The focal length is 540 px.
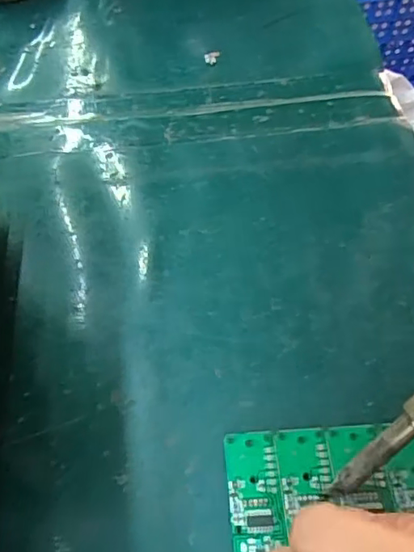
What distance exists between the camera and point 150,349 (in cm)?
26.8

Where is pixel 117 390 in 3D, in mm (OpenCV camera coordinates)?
(-43, 54, 259)

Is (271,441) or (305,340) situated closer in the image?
(271,441)

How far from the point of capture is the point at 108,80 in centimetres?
35.6

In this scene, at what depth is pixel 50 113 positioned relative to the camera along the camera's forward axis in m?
0.343

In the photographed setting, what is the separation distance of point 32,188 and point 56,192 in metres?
0.015

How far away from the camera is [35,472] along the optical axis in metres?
0.241

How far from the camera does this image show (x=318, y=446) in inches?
9.28

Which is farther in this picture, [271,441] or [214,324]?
[214,324]

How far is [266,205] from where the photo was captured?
1.021 ft

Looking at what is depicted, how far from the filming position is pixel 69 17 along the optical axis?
389mm

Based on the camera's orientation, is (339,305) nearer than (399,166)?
Yes

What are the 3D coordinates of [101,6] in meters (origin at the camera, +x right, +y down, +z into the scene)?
(-0.082, -0.211, 0.397)

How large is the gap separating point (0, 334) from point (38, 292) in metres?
0.029

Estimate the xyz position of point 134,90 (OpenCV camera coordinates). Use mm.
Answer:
(-49, -126, 352)

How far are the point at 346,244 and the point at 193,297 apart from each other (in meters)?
0.089

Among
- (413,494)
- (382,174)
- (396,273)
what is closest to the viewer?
(413,494)

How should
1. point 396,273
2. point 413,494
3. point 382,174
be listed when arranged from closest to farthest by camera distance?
point 413,494
point 396,273
point 382,174

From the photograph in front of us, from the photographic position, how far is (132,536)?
0.231 meters

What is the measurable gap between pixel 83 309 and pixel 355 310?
0.139 metres

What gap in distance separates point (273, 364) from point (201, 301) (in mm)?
48

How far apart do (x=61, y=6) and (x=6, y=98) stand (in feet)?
0.345

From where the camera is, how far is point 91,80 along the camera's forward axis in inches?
14.06
